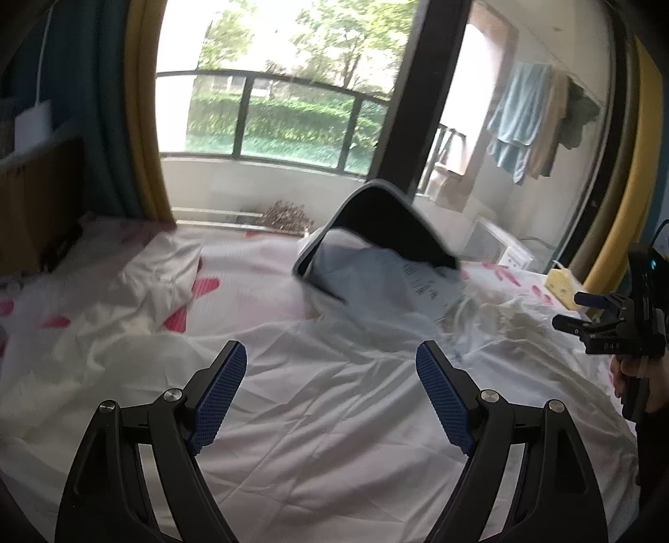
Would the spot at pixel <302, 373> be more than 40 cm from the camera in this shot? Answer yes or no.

no

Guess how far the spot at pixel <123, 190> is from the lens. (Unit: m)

0.236 m

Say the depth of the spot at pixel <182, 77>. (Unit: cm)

108.4 cm

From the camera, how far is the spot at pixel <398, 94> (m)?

0.312 m

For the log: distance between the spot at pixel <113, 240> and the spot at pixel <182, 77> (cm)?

165.0 cm

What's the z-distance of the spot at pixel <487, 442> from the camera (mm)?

50 mm

